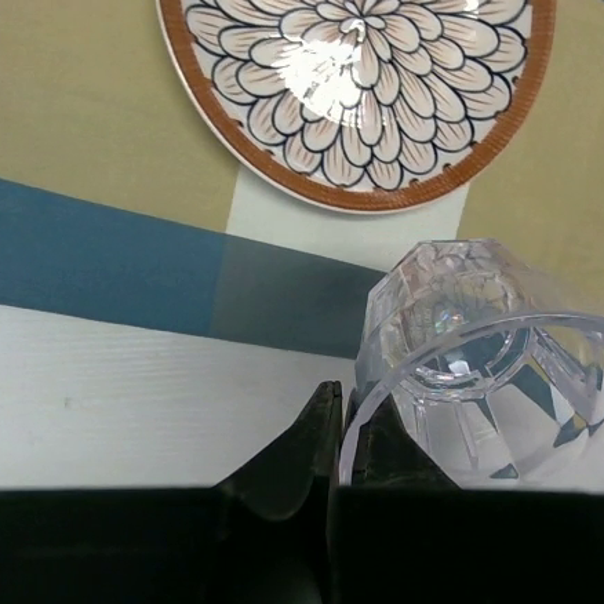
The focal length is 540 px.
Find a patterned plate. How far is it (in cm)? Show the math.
Position in the image: (367, 104)
Endpoints: (197, 106), (530, 106)
Span in pixels = 530 − 197 = 333 px
Real span ≈ 17.9 cm
Depth = focal length × real span ÷ span in pixels = 540 × 17.9 ÷ 333 = 29.0 cm
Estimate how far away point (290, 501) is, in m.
0.07
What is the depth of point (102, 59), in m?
0.27
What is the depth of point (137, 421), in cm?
32.6
